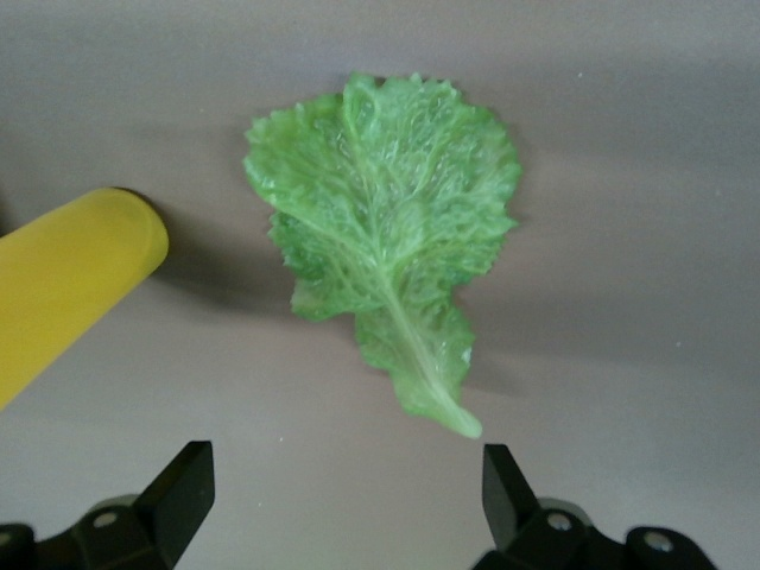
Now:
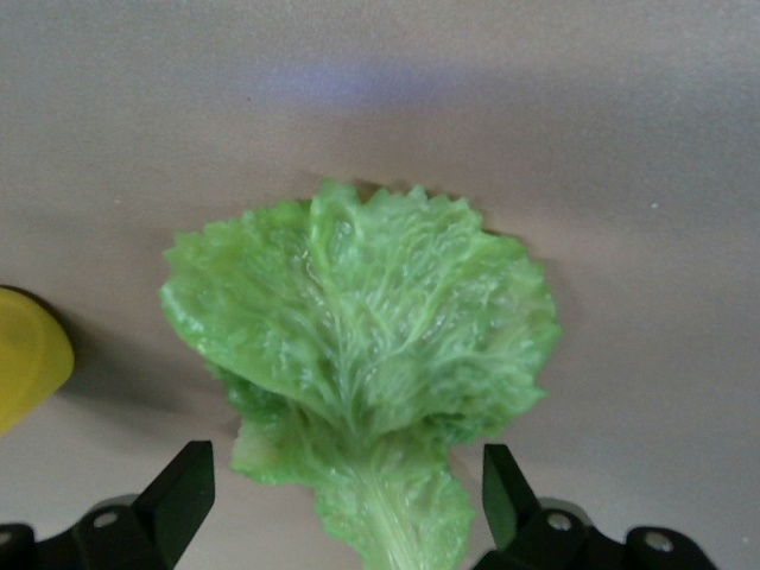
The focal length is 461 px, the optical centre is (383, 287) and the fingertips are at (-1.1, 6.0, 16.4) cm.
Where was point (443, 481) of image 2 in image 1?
[449, 311]
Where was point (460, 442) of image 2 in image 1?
[459, 281]
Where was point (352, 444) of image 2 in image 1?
[381, 273]
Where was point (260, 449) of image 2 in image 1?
[312, 298]
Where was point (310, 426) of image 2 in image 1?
[349, 272]
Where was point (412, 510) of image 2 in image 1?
[428, 330]
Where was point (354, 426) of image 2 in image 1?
[381, 256]
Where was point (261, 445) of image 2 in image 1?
[312, 296]
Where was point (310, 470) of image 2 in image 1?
[351, 303]
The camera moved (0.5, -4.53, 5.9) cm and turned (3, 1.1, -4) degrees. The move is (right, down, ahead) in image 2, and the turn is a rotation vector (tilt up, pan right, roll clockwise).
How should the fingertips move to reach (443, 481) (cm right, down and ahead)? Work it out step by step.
Same point in image 1: (449, 311)
Lens distortion: small
With the camera's turn undone = (449, 311) rotated by (-3, -1.1, 4) degrees = (438, 339)
Disparity in y = 339 - 481 = -142 px
Pixels from centre = 339 - 287 = 52 px
Depth = (focal length × move down - pixels from centre × move ahead) / disparity = (461 × (-4.53) - 52 × 5.9) / (-142) = (-2088.33 - 306.8) / (-142) = -2395.13 / (-142) = 16.9 cm
Right of the camera = (x - centre x) × depth / focal length = (443 - 383) × 16.9 / 461 = 2.2 cm
Down from the camera = (y - centre y) × depth / focal length = (481 - 287) × 16.9 / 461 = 7.1 cm
Offset = (right, down, depth) - fingertips = (2.2, 7.1, 16.9) - (-1.1, 6.0, 16.4) = (3.3, 1.1, 0.5) cm
Between the fingers? maybe
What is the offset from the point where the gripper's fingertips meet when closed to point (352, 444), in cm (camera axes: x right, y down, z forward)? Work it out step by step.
Same point in image 1: (381, 273)
Lens distortion: small
With the camera's turn undone = (381, 273) rotated by (-3, -1.1, 4) degrees = (372, 297)
Disparity in y = 297 - 444 = -147 px
Pixels from centre = 297 - 287 = 10 px
Depth = (focal length × move down - pixels from centre × move ahead) / disparity = (461 × (-4.53) - 10 × 5.9) / (-147) = (-2088.33 - 59) / (-147) = -2147.33 / (-147) = 14.6 cm
Right of the camera = (x - centre x) × depth / focal length = (352 - 383) × 14.6 / 461 = -1.0 cm
Down from the camera = (y - centre y) × depth / focal length = (444 - 287) × 14.6 / 461 = 5.0 cm
Offset = (right, down, depth) - fingertips = (-1.0, 5.0, 14.6) - (-1.1, 6.0, 16.4) = (0.1, -1.0, -1.8) cm
Between the fingers? maybe
